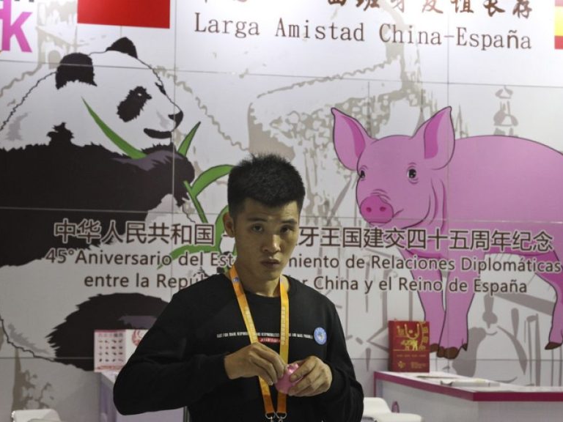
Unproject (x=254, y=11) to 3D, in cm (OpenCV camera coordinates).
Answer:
(-17, -120, 564)

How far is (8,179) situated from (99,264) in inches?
28.0

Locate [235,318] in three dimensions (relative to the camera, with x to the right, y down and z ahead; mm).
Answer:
(-91, 214, 1865)

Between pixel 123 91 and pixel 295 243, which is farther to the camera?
pixel 123 91

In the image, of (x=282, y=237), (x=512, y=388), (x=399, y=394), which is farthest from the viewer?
(x=399, y=394)

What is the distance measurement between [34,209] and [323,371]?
3.89 meters

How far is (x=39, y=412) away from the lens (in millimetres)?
4565

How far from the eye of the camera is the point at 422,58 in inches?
227

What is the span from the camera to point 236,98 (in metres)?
5.57

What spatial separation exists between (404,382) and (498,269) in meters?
1.16

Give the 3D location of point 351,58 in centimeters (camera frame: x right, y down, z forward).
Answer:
(43, -93, 571)

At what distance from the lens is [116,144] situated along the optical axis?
17.8ft

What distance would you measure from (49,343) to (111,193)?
930 mm

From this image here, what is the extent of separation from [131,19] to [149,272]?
150 cm

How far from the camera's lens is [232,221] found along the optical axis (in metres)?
2.01

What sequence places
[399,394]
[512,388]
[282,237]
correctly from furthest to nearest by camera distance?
1. [399,394]
2. [512,388]
3. [282,237]

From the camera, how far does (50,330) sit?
209 inches

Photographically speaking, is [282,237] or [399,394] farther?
[399,394]

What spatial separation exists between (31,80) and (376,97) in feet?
6.71

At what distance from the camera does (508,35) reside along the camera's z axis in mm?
5866

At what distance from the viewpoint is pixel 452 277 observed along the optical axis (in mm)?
5711

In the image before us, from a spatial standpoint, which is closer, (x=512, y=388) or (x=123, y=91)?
(x=512, y=388)

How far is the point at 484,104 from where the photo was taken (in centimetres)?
580
